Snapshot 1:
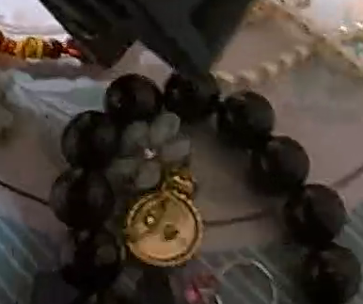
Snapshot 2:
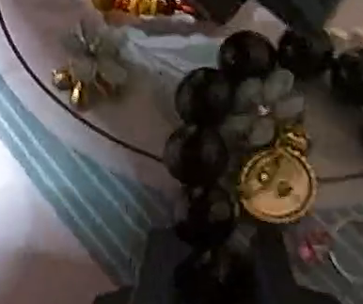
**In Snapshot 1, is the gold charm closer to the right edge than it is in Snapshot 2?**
No

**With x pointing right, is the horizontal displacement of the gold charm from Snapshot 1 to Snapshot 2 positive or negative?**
Positive

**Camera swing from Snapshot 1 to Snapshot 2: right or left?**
Left

